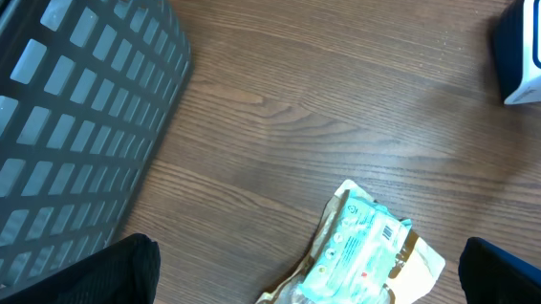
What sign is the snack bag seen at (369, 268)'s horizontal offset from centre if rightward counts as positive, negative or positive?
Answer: Positive.
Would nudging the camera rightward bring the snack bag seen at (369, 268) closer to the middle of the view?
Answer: Yes.
